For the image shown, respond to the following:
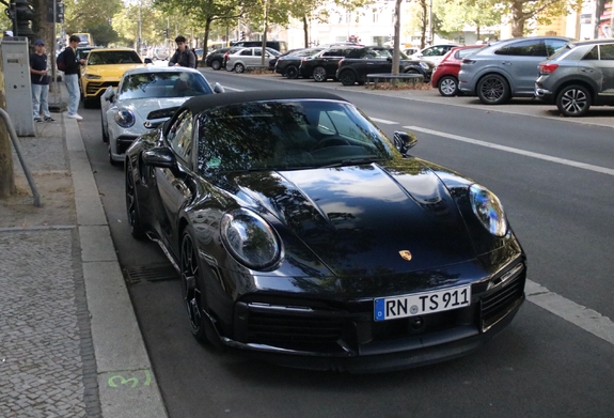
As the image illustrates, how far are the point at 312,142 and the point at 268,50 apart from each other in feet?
141

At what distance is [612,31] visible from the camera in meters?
41.1

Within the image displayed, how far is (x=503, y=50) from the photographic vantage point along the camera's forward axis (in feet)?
67.2

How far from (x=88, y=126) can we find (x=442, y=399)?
13947 millimetres

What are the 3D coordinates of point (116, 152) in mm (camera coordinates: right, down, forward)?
(-2643, -787, 10751)

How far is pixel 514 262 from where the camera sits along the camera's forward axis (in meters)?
4.14

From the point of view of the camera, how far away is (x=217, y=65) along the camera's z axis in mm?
51540

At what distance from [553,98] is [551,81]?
1.33 feet

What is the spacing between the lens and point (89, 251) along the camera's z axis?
6.32 m

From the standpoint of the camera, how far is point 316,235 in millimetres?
3964

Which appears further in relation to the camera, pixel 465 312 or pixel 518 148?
pixel 518 148

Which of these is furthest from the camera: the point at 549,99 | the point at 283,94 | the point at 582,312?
the point at 549,99

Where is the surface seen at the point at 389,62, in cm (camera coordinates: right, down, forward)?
(329, -586, 3078)

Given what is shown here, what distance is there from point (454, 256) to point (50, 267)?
3.31 meters

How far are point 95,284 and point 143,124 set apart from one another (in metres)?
5.60

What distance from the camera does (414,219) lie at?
4.15 meters

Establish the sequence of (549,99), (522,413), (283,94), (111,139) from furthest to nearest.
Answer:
1. (549,99)
2. (111,139)
3. (283,94)
4. (522,413)

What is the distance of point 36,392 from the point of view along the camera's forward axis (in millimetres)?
3767

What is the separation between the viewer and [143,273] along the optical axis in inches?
237

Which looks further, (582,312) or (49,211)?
(49,211)

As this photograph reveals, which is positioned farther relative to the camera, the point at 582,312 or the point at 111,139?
the point at 111,139

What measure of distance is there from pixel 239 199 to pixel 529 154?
26.3ft

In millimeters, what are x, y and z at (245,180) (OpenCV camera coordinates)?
(-378, -176, 4714)
